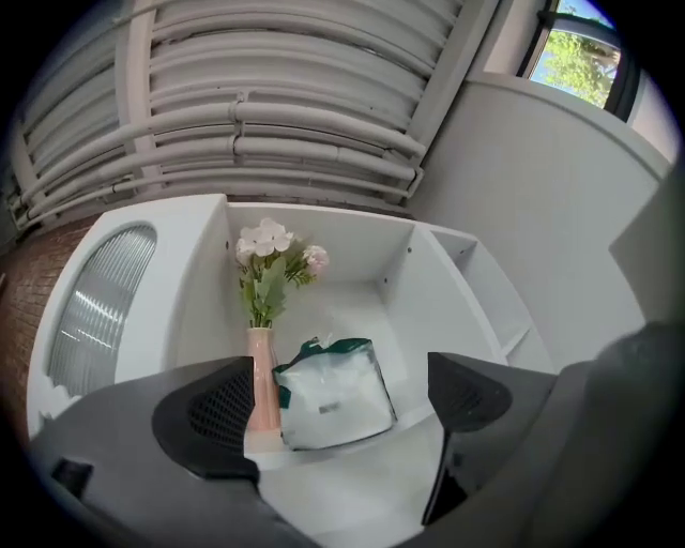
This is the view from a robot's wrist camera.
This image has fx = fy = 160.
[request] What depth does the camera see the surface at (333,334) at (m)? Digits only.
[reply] 0.399
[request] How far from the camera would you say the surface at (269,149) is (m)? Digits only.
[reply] 0.616
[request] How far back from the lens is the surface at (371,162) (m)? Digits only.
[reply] 0.768
